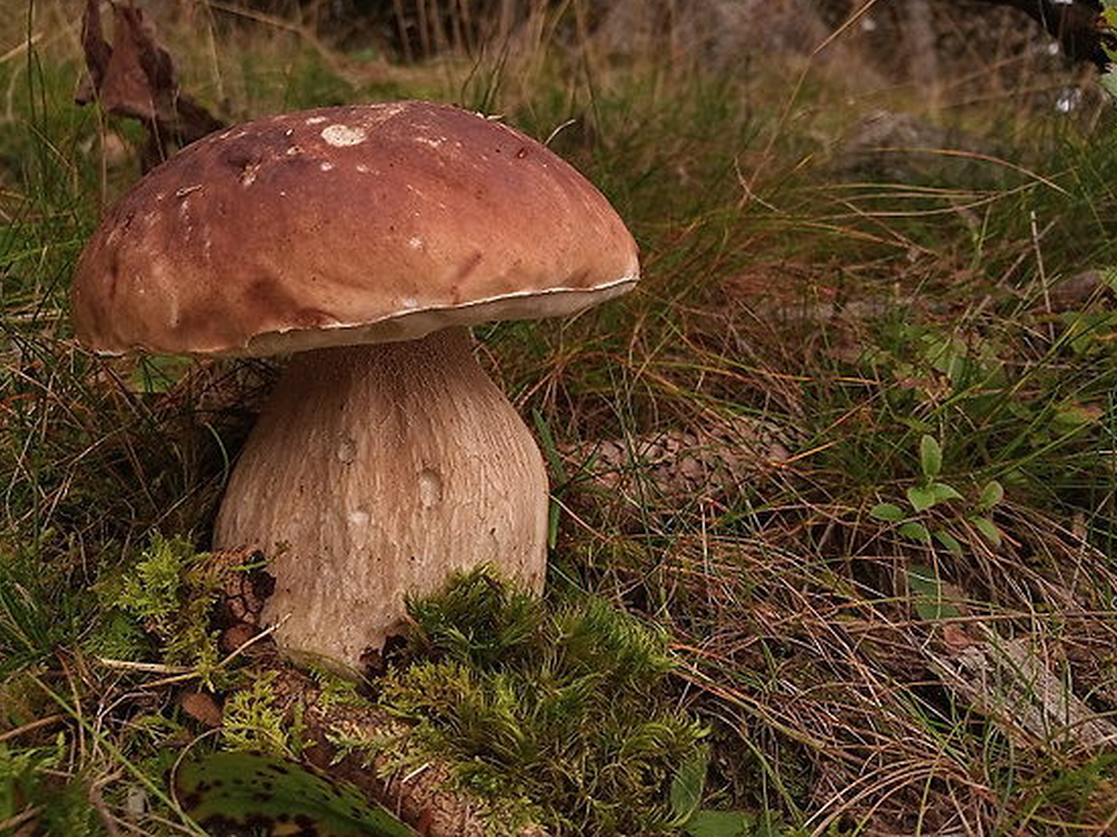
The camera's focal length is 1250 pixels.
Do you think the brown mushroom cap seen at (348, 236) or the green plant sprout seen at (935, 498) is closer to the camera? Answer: It's the brown mushroom cap.
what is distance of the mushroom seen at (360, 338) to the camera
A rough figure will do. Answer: Around 30cm.
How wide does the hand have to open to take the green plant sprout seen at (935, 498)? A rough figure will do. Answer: 4cm, roughly.
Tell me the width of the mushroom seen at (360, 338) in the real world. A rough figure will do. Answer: 14cm, roughly.
